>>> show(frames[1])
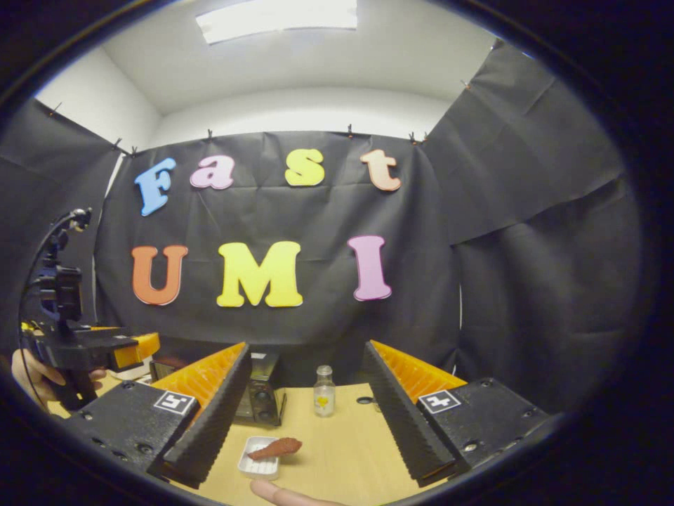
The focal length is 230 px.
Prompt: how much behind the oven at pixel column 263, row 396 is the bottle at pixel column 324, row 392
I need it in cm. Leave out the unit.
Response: 9.5

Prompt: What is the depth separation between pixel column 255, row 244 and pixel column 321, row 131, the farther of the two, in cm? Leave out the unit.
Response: 20.5

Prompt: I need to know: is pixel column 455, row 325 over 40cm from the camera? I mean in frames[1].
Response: yep

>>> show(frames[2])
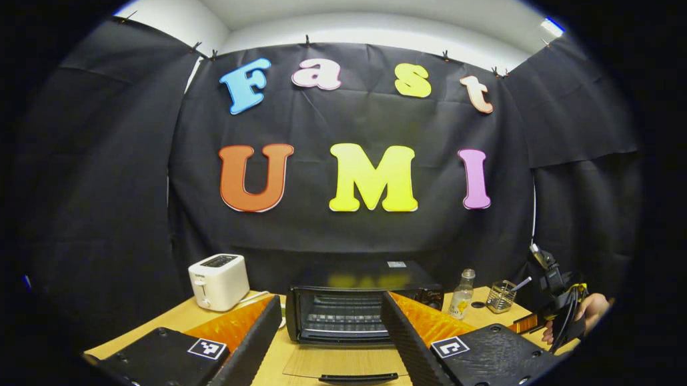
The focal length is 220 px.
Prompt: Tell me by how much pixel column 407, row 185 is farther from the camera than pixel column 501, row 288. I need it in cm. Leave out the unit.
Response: 32.6

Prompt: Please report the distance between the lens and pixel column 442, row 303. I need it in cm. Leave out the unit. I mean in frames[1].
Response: 96.1

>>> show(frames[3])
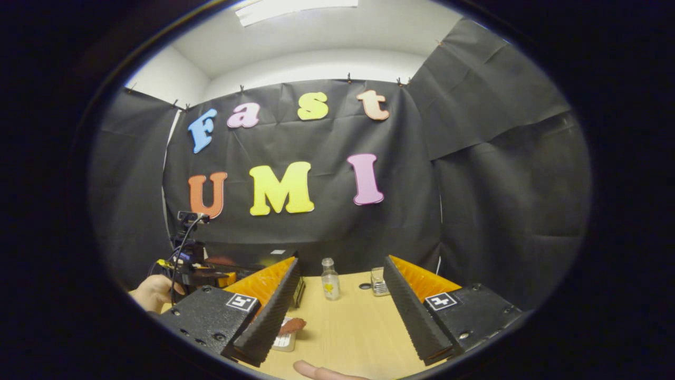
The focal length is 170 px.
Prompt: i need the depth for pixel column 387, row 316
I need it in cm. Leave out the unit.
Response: 37.6

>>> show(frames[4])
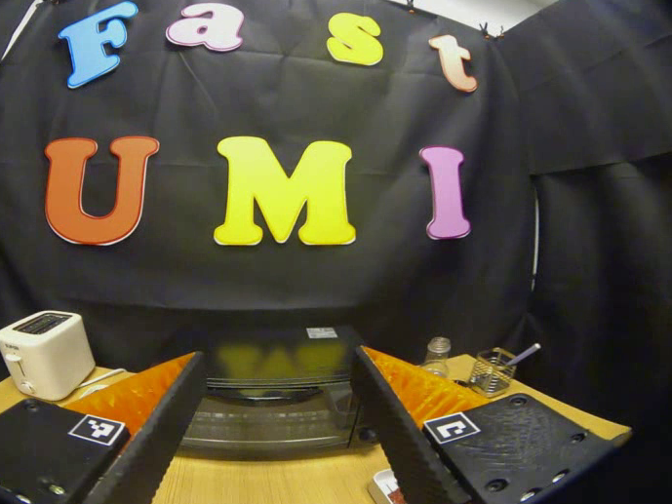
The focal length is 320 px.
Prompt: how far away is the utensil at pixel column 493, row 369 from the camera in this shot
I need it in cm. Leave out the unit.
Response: 52.4

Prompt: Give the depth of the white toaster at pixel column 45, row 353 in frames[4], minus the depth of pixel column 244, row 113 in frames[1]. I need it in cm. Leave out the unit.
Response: -125.1

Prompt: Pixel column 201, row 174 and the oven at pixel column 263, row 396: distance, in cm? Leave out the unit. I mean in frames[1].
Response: 114.7

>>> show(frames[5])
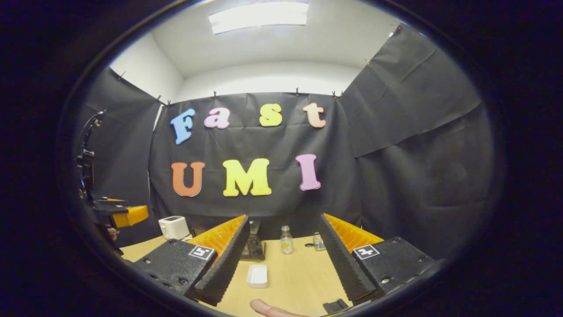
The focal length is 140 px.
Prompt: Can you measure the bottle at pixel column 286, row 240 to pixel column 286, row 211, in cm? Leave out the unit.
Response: 37.3

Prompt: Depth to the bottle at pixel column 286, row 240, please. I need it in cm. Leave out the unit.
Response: 62.2

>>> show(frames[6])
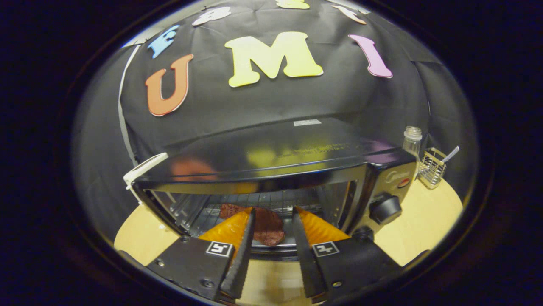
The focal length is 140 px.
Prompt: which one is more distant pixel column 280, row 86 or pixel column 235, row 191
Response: pixel column 280, row 86

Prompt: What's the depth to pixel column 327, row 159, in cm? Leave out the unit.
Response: 10.2

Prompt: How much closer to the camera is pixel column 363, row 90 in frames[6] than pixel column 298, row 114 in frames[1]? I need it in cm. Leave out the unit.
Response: 119.3

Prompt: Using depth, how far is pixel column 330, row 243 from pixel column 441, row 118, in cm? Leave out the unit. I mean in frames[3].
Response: 100.6

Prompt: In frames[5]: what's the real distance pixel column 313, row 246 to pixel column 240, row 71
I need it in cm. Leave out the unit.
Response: 264.3

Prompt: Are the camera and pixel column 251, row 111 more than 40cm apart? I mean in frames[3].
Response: yep

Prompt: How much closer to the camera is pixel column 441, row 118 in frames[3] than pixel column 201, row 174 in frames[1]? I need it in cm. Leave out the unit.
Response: 21.7

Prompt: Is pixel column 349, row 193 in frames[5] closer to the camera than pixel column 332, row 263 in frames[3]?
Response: nope

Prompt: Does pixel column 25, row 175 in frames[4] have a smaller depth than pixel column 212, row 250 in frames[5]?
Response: nope

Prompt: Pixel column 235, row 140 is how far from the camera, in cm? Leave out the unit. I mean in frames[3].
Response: 89.1

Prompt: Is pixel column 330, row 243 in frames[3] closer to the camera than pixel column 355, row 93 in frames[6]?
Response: nope

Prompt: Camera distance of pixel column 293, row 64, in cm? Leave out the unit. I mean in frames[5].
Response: 191.2

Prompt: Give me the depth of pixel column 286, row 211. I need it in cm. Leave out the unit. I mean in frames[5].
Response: 99.3

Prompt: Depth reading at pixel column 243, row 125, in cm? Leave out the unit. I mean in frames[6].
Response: 48.1

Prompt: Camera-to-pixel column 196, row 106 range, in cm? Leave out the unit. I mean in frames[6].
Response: 44.8

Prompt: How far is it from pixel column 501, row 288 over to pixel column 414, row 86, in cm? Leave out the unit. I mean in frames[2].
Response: 98.4

